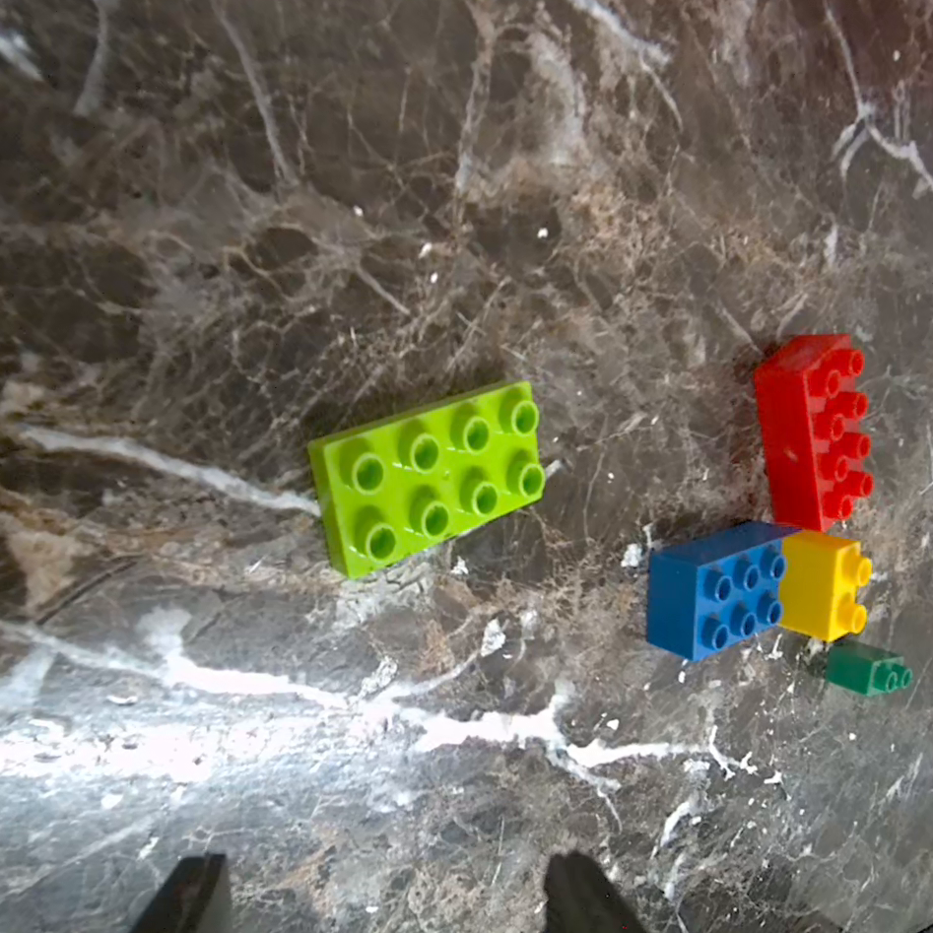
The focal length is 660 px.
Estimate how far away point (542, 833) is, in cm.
22.7
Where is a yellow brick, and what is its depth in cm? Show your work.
Position in the image: (829, 566)
Opposite edges: (822, 639), (828, 536)
Span in the image = √((828 - 822)² + (639 - 536)²) = 103 px
Physical span ≈ 3.4 cm
Distance = focal length · physical span / span in the image = 660 · 3.4 / 103 = 21.8 cm
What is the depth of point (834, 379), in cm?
23.6
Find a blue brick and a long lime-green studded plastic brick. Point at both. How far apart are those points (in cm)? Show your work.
Blue brick: pixel (710, 578), depth ≈ 21.8 cm
Long lime-green studded plastic brick: pixel (440, 468), depth ≈ 16.6 cm
Difference across the image ≈ 9.9 cm
Depth difference = 21.8 - 16.6 = 5.2 cm
Straight-line distance = √(difference across the image² + depth difference²) = √(9.9² + 5.2²) = 11.2 cm
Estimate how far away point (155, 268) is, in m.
0.134
